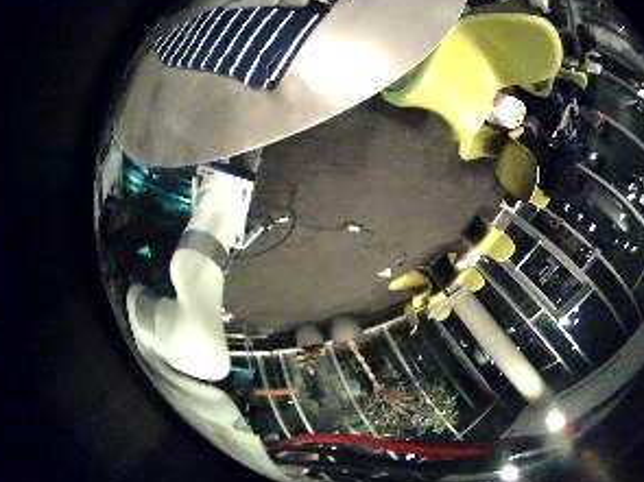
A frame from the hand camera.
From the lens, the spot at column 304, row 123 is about 22 cm away.
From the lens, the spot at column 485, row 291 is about 390 cm away.
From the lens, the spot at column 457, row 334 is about 435 cm away.
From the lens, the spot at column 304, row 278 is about 184 cm away.
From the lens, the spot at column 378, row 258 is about 185 cm away.
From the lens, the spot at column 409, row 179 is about 114 cm away.
